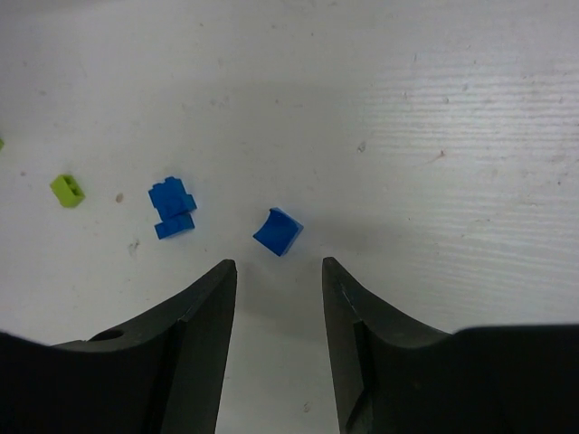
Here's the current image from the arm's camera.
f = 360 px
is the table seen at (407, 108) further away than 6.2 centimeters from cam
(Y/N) Y.
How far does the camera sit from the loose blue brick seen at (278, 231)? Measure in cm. 16.3 centimeters.
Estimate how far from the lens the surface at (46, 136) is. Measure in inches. 8.0 inches.
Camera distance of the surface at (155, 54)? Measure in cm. 17.9 centimeters.
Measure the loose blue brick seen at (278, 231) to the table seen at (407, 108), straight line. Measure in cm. 7.7 centimeters.
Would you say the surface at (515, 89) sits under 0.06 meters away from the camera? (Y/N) N.
